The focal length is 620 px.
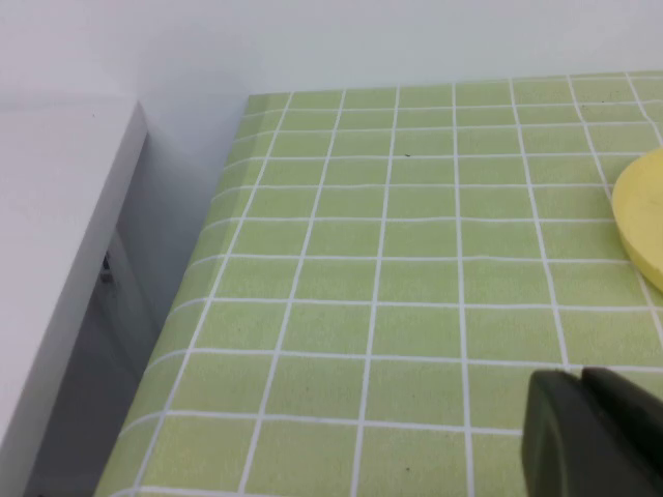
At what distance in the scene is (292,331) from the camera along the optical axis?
361 millimetres

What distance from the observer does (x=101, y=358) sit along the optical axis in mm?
715

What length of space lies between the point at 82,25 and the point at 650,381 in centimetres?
52.9

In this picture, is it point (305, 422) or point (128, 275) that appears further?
point (128, 275)

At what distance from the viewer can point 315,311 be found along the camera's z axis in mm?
371

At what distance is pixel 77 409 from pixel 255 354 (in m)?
0.504

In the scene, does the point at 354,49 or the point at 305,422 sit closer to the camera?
the point at 305,422

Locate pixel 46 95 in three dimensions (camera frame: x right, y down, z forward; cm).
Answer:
(-27.5, -15.8, 61.7)

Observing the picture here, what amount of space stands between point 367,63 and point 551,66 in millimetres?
163

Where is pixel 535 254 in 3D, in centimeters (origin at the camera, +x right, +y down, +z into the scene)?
(12.9, -0.2, 39.1)

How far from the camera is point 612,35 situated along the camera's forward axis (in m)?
0.537

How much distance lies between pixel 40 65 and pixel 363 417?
0.480m

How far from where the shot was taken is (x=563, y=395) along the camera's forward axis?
0.322 feet

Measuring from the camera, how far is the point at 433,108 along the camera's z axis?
1.805 ft

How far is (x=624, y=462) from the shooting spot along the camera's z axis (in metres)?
0.079

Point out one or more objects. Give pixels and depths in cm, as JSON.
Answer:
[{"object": "table", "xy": [341, 310], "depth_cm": 37.0}]

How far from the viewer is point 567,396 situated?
98 millimetres

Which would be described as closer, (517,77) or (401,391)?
(401,391)
